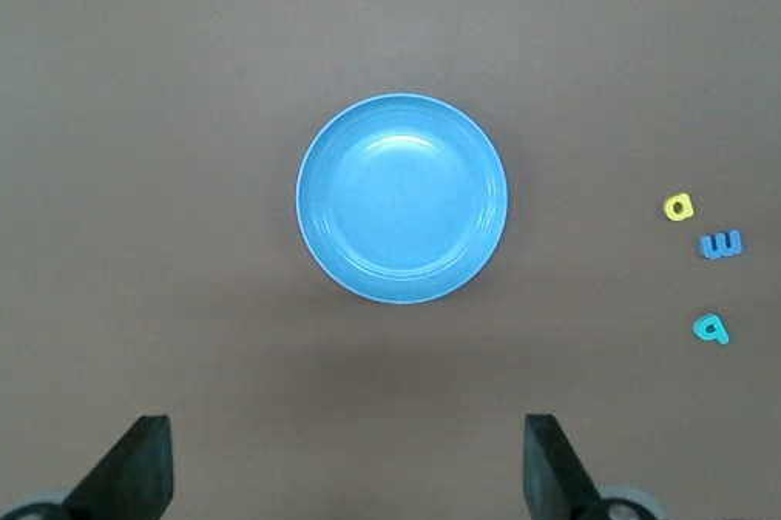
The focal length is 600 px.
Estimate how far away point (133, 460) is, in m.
0.128
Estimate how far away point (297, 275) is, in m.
0.595
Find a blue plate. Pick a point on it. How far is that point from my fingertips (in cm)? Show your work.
Where the fingertips would meet: pixel (350, 428), depth: about 16.4 cm
Blue plate: pixel (402, 181), depth: about 57.7 cm
Ahead = object depth - fingertip depth = 57.7 - 16.4 = 41.3 cm
Right of the fingertips: about 2.4 cm
Down from the fingertips: about -8.3 cm
Straight-line distance = sqrt(ahead^2 + right^2 + down^2) = sqrt(41.3^2 + 2.4^2 + (-8.3)^2) = 42.2 cm
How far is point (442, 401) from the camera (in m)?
0.603
